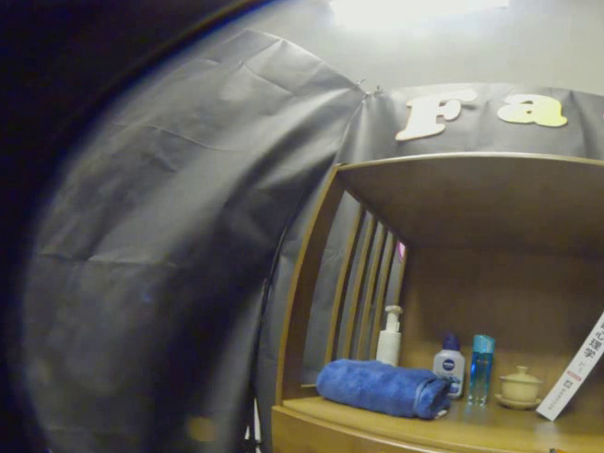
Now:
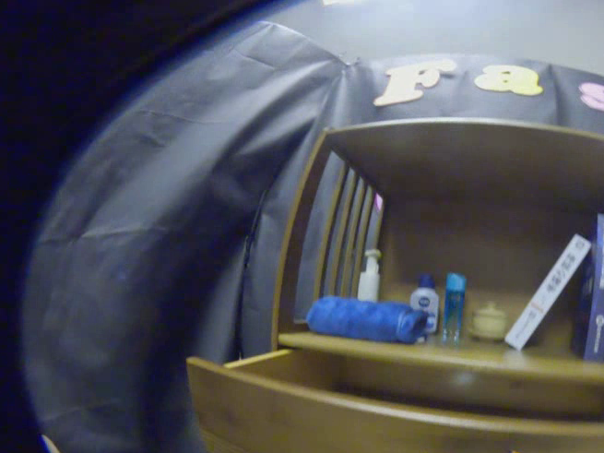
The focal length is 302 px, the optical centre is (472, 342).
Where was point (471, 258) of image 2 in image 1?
[500, 313]
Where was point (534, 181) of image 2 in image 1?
[568, 225]
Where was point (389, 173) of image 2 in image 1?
[411, 217]
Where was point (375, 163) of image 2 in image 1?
[395, 205]
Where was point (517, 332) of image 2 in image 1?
[551, 403]
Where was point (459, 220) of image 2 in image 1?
[488, 269]
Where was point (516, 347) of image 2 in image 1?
[549, 418]
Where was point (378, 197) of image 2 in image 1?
[400, 244]
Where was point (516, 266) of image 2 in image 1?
[549, 321]
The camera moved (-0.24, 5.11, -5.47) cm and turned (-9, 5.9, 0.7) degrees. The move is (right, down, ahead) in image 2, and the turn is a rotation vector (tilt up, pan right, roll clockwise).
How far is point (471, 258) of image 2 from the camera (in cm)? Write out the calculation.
In image 1: (500, 313)
Lens distortion: too large to triangulate
Depth by eye: about 69.2 cm
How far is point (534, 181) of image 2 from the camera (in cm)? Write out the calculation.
In image 1: (568, 225)
Lens distortion: too large to triangulate
Depth by eye: about 51.3 cm
